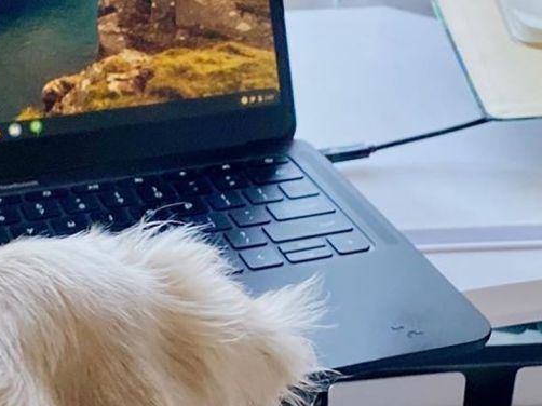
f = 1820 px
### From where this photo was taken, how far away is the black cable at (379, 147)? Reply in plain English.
945 mm.

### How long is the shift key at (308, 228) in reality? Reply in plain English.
It measures roughly 40 mm.

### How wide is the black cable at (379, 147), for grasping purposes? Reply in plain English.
Best guess: 3 mm.

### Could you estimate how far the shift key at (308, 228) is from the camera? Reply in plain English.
Somewhere near 841 mm.

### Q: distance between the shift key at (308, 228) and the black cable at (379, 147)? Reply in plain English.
Looks like 122 mm.

